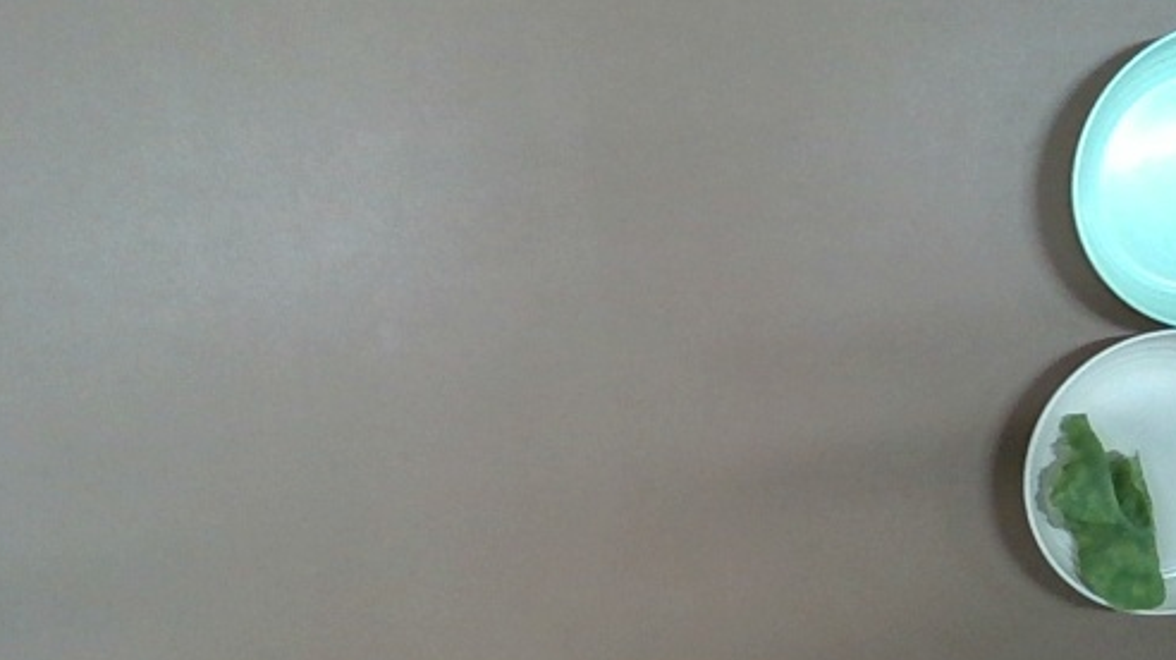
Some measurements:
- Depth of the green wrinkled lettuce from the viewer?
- 61.5 cm
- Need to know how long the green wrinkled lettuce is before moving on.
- 13.6 cm
